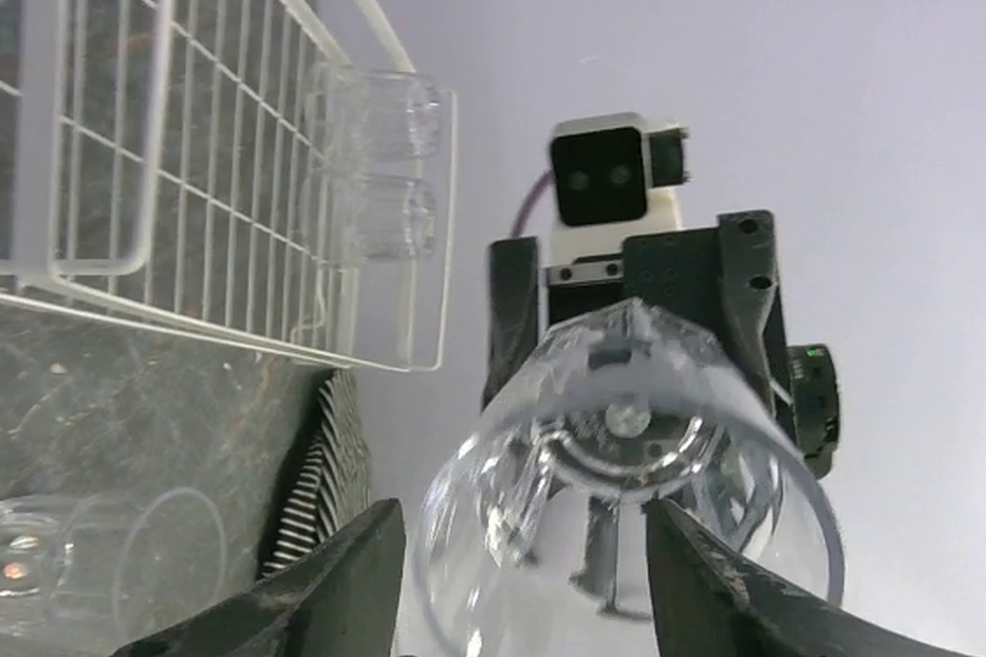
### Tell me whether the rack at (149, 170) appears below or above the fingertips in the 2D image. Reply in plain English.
In the 2D image, the rack at (149, 170) is above the fingertips.

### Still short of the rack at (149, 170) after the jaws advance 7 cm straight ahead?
Yes

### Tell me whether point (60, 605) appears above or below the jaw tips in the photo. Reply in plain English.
Point (60, 605) appears below the jaw tips in the photo.

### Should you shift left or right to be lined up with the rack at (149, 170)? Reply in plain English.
The side of the gripper that the rack at (149, 170) is on is the left.

